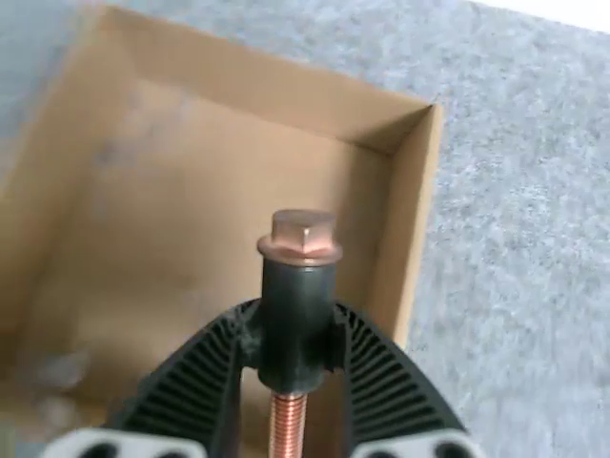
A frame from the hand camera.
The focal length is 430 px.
Input: Relative to the camera, is the box at (x=172, y=200) nearer than the black sleeve at (x=297, y=301)? Return a boolean.
Output: False
Input: Compute the norm of the vector from the black sleeve at (x=297, y=301) to the box at (x=172, y=200). I need it in cm.
Output: About 13.4 cm
Input: distance from camera to the spot at pixel (x=95, y=26)? I need it in cm.
Output: About 17.6 cm
Input: need distance the spot at pixel (x=559, y=221) to the spot at pixel (x=318, y=313)
I need it in cm.
Output: About 19.3 cm
Input: Where along the depth axis is the spot at pixel (x=559, y=221), counting from the camera? I need it in cm.
Output: About 23.7 cm
